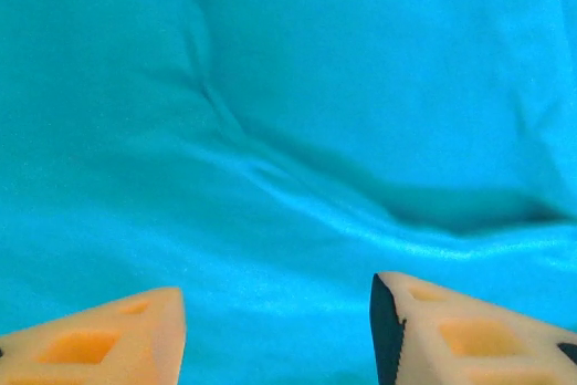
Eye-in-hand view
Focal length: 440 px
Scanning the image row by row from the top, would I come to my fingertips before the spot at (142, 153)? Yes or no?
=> no
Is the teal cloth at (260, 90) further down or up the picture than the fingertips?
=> up
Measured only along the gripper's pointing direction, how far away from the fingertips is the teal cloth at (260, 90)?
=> 5.2 cm
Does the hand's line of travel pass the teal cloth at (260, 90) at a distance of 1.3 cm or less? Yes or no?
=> no
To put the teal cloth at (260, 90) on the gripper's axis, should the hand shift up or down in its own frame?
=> up
